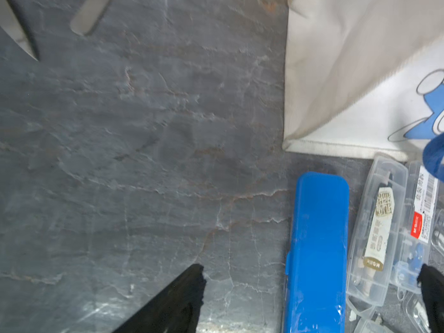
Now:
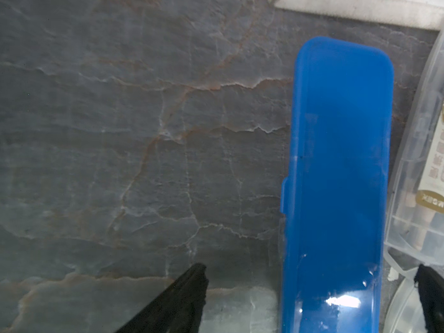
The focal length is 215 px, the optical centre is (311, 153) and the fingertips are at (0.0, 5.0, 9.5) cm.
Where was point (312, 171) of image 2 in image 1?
[305, 246]
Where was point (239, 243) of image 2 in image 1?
[256, 296]
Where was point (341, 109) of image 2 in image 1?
[321, 211]
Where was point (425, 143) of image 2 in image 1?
[367, 228]
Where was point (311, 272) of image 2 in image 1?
[304, 310]
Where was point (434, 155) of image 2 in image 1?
[372, 235]
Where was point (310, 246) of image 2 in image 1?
[304, 293]
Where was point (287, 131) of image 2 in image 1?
[289, 221]
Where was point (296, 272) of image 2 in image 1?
[294, 312]
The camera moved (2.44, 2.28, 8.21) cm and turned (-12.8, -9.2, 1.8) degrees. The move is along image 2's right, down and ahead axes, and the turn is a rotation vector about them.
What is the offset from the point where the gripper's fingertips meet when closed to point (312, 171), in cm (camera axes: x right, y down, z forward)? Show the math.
In image 1: (305, 246)
Lens distortion: small
Corrected for the turn = (305, 246) rotated by (12.8, 9.2, -1.8) degrees = (341, 193)
Shift in x = 341 - 312 = 29 px
Pixels from centre = 341 - 311 = 30 px
Depth = (focal length * move right - pixels from centre * move ahead) / shift = (215 * 2.44 - 30 * 8.21) / 29 = (524.6 - 246.3) / 29 = 278.3 / 29 = 9.6 cm
Right of the camera = (x - centre x) * depth / focal length = (312 - 311) * 9.6 / 215 = 0.0 cm
Down from the camera = (y - centre y) * depth / focal length = (171 - 153) * 9.6 / 215 = 0.8 cm
From the fingertips = (right, down, depth) - fingertips = (0.0, 0.8, 9.6) - (0.0, 5.0, 9.5) = (0.0, -4.2, 0.1) cm
If I closed now, would that point be between the fingertips? no
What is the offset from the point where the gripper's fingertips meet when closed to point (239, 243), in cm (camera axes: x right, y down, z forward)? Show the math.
In image 1: (256, 296)
Lens distortion: small
Corrected for the turn = (256, 296) rotated by (12.8, 9.2, -1.8) degrees = (299, 233)
Shift in x = 299 - 239 = 60 px
Pixels from centre = 299 - 311 = -12 px
Depth = (focal length * move right - pixels from centre * move ahead) / shift = (215 * 2.44 - (-12) * 8.21) / 60 = (524.6 - (-98.52)) / 60 = 623.12 / 60 = 10.4 cm
Right of the camera ≈ -3.5 cm
Down from the camera ≈ 4.1 cm
From the fingertips = (right, down, depth) - fingertips = (-3.5, 4.1, 10.4) - (0.0, 5.0, 9.5) = (-3.5, -0.9, 0.9) cm
If I closed now, would that point be between the fingertips? maybe
